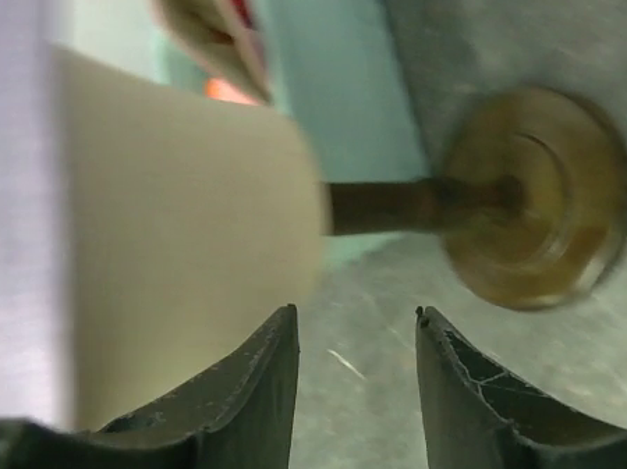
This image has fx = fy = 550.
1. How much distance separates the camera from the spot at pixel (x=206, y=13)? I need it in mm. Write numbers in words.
Four hundred millimetres
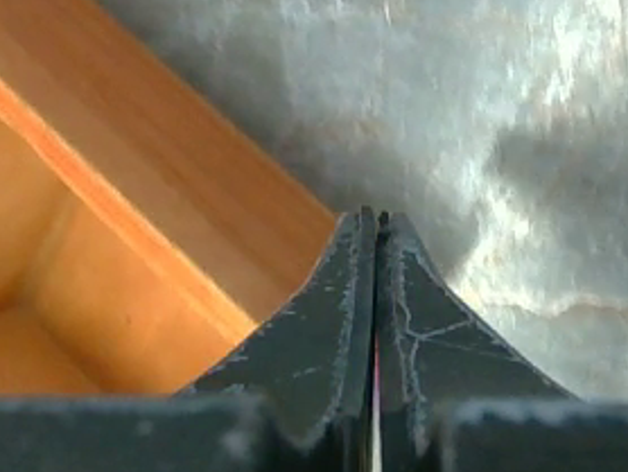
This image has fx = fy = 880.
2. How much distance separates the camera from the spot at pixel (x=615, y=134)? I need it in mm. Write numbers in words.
One hundred sixty-two millimetres
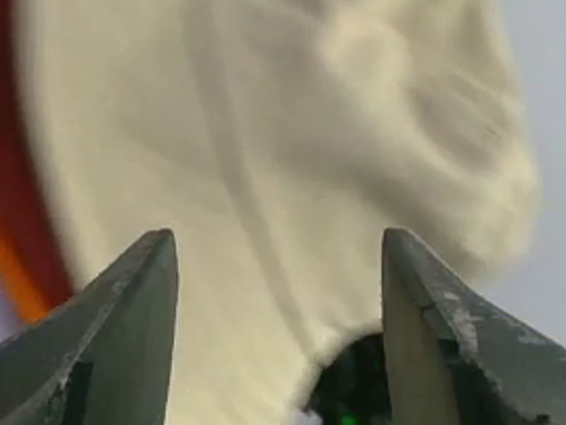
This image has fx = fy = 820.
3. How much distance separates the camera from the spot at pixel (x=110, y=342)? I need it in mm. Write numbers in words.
Ninety-six millimetres
